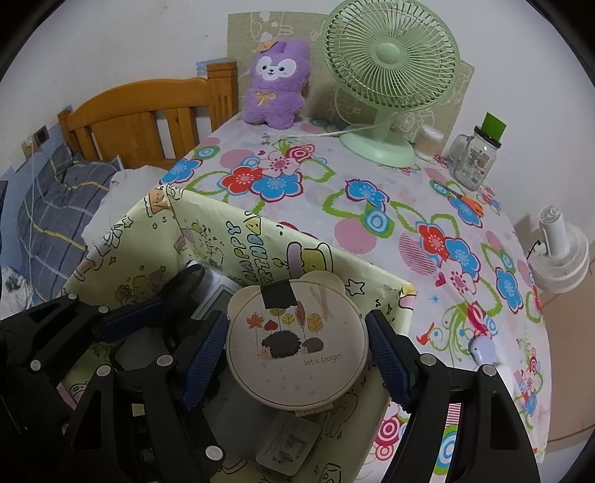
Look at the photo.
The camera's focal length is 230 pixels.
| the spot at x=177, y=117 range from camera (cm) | 51.2 |
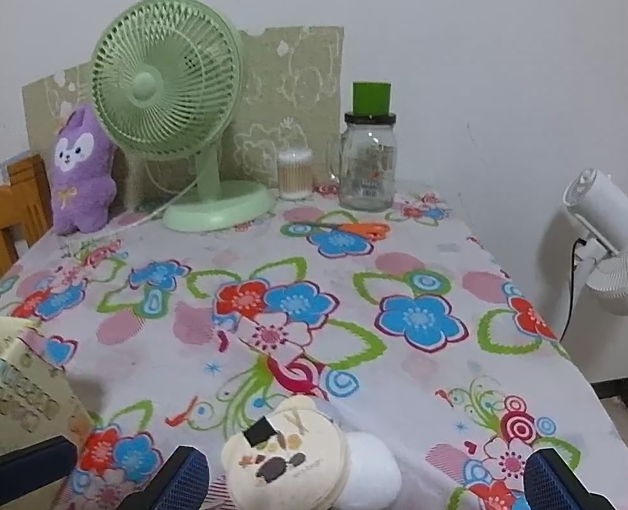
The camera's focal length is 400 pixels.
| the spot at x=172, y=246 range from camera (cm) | 49.6 |
